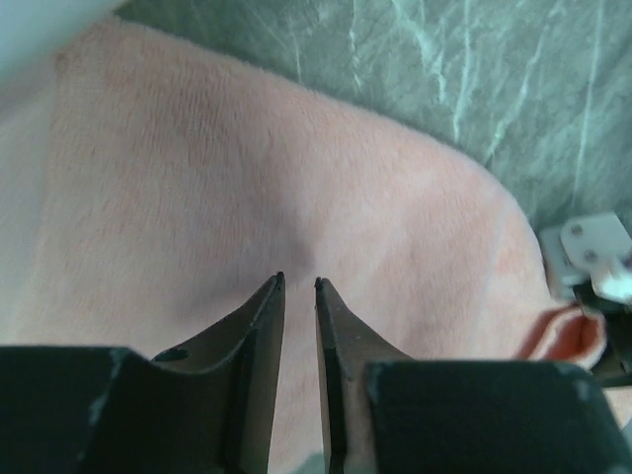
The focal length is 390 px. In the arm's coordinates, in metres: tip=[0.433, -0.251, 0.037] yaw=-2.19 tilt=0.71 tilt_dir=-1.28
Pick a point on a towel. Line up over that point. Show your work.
Towel: pixel (204, 175)
Where the gripper would land: (279, 266)
Gap right in the picture ≈ -0.027 m
Gap up in the picture ≈ 0.042 m
Picture right, in the arm's axes = (cos(yaw), sin(yaw)) = (cos(-2.19), sin(-2.19)) = (-0.580, -0.814)
Picture up, in the arm's axes = (-sin(yaw), cos(yaw)) = (0.814, -0.580)
Move = gap right · picture right + gap up · picture up = -0.027 · (-0.580, -0.814) + 0.042 · (0.814, -0.580) = (0.050, -0.002) m
Target = tip + move = (0.433, -0.251) + (0.050, -0.002) = (0.483, -0.253) m
Distance to move = √(0.050² + (-0.002)²) = 0.050 m
Lined up already (within 0.02 m)? 0.050 ≥ 0.02, so no
